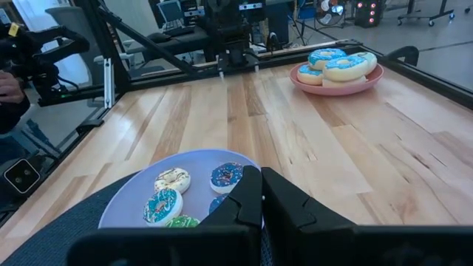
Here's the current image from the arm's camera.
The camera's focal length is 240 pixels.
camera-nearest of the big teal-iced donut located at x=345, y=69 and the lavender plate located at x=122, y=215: The lavender plate.
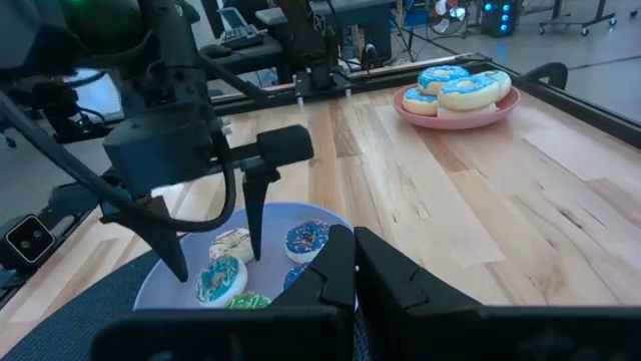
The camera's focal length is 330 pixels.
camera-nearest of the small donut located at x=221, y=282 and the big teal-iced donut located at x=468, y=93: The small donut.
